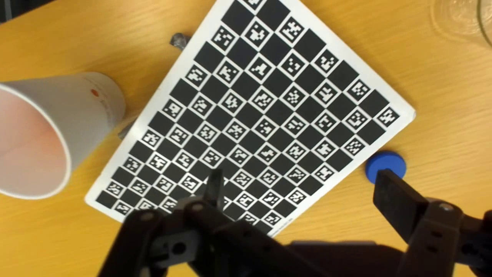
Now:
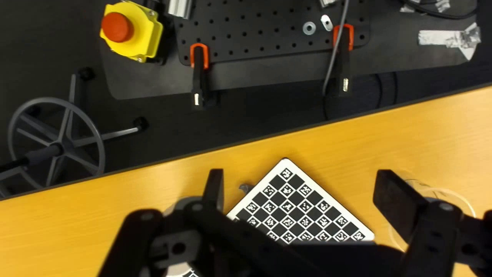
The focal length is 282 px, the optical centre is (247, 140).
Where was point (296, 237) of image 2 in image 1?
[278, 126]
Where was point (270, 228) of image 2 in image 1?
[233, 114]
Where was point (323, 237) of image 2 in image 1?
[324, 124]
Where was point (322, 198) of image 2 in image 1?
[323, 46]
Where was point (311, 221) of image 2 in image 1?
[304, 95]
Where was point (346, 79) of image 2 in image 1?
out of view
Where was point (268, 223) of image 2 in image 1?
[228, 104]
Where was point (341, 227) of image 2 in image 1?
[357, 103]
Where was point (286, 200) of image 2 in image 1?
[258, 55]
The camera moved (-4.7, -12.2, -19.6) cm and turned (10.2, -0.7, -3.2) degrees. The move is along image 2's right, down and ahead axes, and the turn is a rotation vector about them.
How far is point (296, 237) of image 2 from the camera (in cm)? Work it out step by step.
Match in image 1: (278, 126)
Lens distortion: small
Without the rotation = (278, 126) rotated by (-10.2, 0.7, 3.2) degrees = (281, 178)
Parallax in y = 178 - 237 = -59 px
Pixels from centre = 178 - 140 = 38 px
Depth = (focal length × move down - pixels from centre × move ahead) / parallax = (282 × (-12.2) - 38 × (-19.6)) / (-59) = (-3440.4 - (-744.8)) / (-59) = -2695.6 / (-59) = 45.7 cm
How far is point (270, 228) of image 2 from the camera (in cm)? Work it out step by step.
Match in image 1: (233, 114)
Lens distortion: small
Without the rotation = (233, 114) rotated by (-10.2, 0.7, 3.2) degrees = (237, 164)
Parallax in y = 164 - 228 = -64 px
Pixels from centre = 164 - 140 = 24 px
Depth = (focal length × move down - pixels from centre × move ahead) / parallax = (282 × (-12.2) - 24 × (-19.6)) / (-64) = (-3440.4 - (-470.4)) / (-64) = -2970 / (-64) = 46.4 cm
